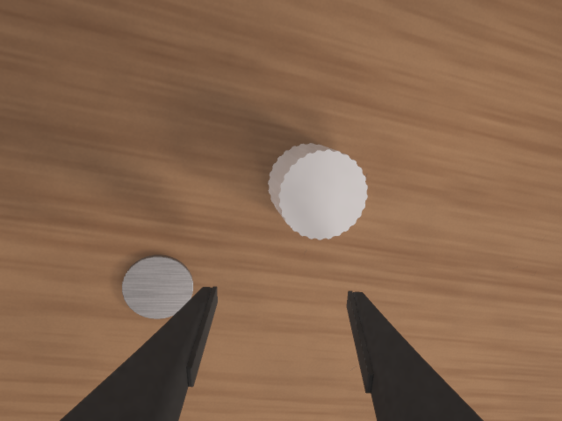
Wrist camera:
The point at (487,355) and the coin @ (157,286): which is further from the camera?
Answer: the point at (487,355)
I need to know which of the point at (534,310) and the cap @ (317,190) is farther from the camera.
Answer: the point at (534,310)
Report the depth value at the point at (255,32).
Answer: approximately 11.8 centimeters
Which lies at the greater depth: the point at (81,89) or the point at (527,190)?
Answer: the point at (527,190)
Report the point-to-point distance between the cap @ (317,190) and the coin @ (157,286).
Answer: approximately 6.3 centimeters
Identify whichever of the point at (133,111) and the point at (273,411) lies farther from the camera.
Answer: the point at (273,411)
